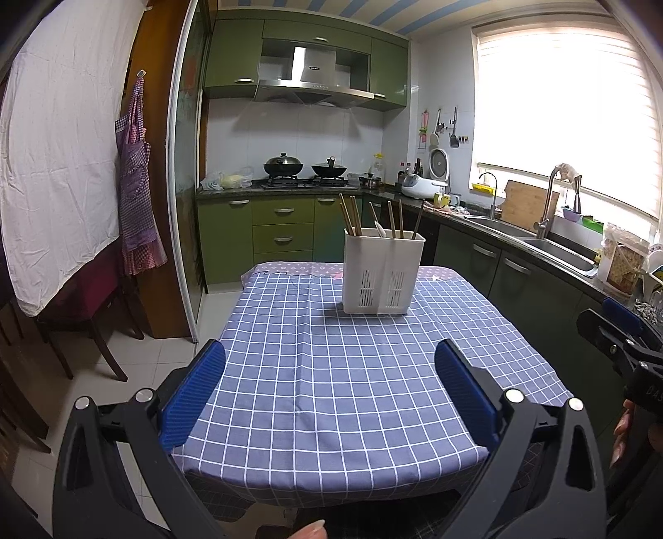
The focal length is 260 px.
closest to lens, the point at (294, 135) or the point at (471, 239): The point at (471, 239).
the point at (444, 401)/the point at (433, 268) farther from lens: The point at (433, 268).
the point at (417, 322) camera range: 0.476 metres.
true distance the point at (417, 322) to the point at (471, 239): 0.773 metres.
the point at (469, 373) distance from viewpoint: 0.079 metres.
